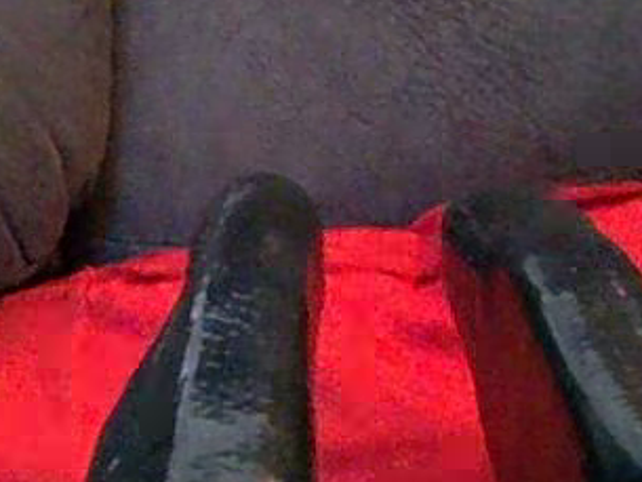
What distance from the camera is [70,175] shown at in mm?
261

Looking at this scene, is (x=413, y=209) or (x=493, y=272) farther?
(x=413, y=209)

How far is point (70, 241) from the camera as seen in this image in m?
0.289

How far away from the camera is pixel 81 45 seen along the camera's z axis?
0.277m

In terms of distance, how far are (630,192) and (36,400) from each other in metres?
0.159

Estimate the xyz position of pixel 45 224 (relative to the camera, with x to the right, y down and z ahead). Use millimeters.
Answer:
(-82, -5, 250)

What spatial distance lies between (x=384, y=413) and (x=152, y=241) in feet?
0.412

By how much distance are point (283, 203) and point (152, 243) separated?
0.636 feet

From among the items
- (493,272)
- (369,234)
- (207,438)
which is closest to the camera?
(207,438)

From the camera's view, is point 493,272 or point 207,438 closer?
point 207,438

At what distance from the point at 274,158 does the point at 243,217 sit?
0.602 ft

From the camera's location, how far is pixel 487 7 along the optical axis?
0.840 ft

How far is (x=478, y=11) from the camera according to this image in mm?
257

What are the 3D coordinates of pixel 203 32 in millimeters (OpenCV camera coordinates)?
(-42, -74, 299)

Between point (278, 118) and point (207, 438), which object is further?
point (278, 118)

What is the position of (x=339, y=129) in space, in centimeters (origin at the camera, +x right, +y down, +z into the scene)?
(0.6, -3.5, 26.3)

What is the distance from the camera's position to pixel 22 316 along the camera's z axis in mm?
245

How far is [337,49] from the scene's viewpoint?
0.273 m

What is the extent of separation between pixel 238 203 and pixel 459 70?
0.175 m

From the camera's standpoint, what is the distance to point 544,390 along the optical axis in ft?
0.224

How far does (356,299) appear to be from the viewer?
0.218 meters

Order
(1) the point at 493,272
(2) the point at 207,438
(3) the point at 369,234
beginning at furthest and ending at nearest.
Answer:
(3) the point at 369,234
(1) the point at 493,272
(2) the point at 207,438

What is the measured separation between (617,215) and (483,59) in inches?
2.75
